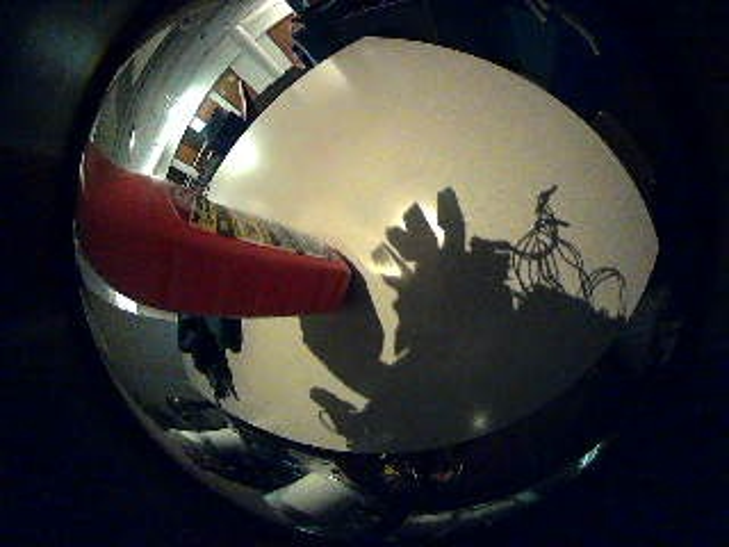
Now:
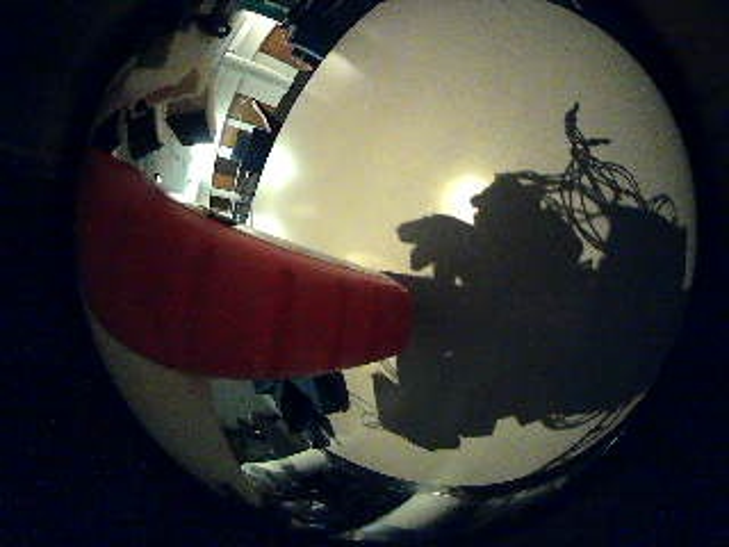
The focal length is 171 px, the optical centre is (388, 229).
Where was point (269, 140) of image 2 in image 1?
[242, 126]
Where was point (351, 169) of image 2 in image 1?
[278, 173]
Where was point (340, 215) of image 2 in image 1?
[264, 200]
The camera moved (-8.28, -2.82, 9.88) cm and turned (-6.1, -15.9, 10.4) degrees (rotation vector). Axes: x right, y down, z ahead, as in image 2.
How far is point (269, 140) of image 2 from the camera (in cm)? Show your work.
Same point in image 1: (242, 126)
Lens distortion: too large to triangulate
Depth by eye ≈ 129.9 cm
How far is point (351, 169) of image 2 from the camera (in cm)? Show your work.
Same point in image 1: (278, 173)
Lens distortion: too large to triangulate
Depth by eye ≈ 17.1 cm
